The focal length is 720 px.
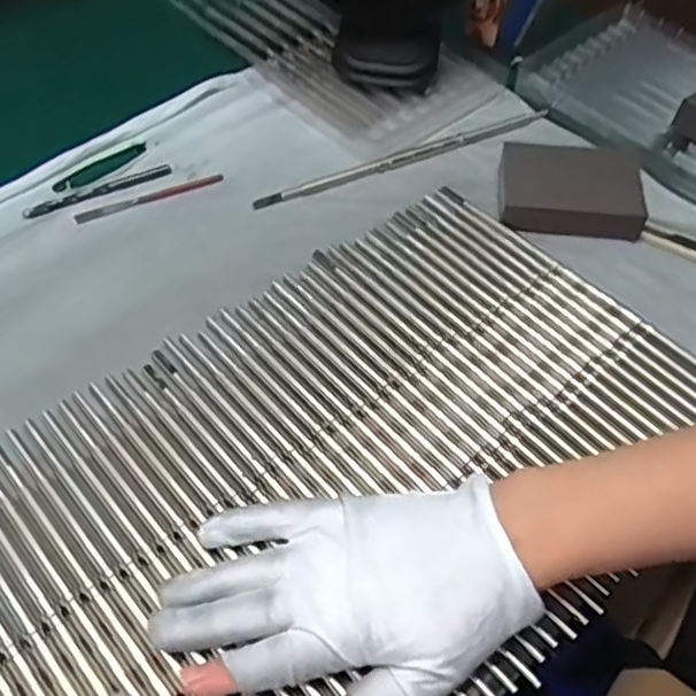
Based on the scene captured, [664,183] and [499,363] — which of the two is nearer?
[499,363]

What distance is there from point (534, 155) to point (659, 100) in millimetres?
165

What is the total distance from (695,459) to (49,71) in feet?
1.763

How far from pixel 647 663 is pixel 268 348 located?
44.0 centimetres

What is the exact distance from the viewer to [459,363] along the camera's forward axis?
1.441 ft

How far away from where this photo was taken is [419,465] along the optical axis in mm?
395

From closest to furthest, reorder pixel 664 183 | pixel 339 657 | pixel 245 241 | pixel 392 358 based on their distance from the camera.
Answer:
pixel 339 657, pixel 392 358, pixel 245 241, pixel 664 183

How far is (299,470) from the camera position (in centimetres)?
38.8

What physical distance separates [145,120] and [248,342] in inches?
8.95

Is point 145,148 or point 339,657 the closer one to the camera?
point 339,657

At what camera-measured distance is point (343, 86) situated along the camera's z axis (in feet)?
1.957

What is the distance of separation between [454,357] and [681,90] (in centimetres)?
35.8

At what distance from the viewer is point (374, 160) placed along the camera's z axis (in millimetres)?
549

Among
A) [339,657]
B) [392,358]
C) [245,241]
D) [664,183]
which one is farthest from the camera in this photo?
[664,183]

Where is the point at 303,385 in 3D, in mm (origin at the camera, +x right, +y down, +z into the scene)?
(-26, 22, 424)

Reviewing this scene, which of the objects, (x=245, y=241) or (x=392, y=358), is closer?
(x=392, y=358)

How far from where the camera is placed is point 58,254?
47.0 cm

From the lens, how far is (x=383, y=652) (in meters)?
0.309

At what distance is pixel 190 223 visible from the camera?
0.499 metres

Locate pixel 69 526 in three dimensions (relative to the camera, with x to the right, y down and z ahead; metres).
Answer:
(-0.140, 0.090, 0.363)

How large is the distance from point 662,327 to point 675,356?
2.3 cm

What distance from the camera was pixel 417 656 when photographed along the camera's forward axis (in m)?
0.305

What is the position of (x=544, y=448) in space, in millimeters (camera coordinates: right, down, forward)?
(111, 57, 406)
